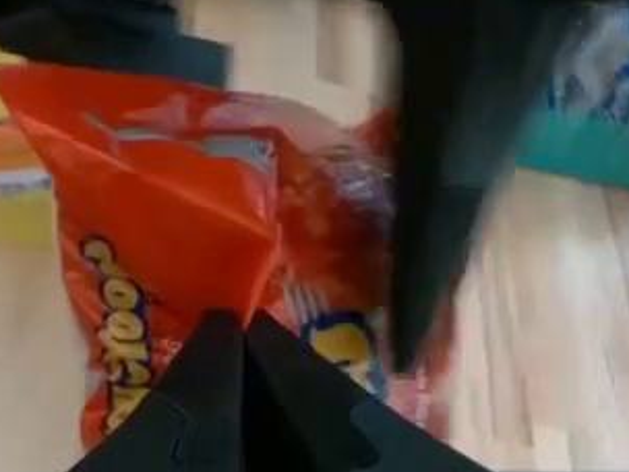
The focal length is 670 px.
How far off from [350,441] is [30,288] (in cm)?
31.6

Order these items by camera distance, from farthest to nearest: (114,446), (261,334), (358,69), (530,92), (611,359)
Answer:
(358,69), (611,359), (530,92), (261,334), (114,446)

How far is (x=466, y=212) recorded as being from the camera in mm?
117

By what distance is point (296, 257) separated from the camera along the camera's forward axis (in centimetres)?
12.3

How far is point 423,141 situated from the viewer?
111 mm

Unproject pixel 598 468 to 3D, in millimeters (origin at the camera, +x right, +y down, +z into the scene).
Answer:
(160, 134, 429)

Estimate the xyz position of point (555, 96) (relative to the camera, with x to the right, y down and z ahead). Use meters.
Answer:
(0.152, -0.091, 0.469)

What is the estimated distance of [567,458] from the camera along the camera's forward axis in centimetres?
42.4

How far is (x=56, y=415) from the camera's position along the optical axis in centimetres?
31.9

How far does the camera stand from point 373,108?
19.42 inches

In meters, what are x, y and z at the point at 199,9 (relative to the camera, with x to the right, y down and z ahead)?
(-0.084, -0.165, 0.479)

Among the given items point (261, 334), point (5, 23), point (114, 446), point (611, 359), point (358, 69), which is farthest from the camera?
point (358, 69)

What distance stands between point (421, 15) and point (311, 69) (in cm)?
39.8

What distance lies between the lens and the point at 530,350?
449mm

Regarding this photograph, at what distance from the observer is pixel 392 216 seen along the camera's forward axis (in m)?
0.122

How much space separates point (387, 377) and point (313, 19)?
1.429 feet

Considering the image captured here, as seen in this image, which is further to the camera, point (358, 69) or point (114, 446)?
point (358, 69)

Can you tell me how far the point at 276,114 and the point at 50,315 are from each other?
25.9 centimetres

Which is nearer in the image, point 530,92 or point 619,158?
point 530,92

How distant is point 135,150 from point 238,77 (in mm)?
372

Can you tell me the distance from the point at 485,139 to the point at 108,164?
60 millimetres

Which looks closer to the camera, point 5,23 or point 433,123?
point 433,123

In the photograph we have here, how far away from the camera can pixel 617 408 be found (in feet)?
1.488
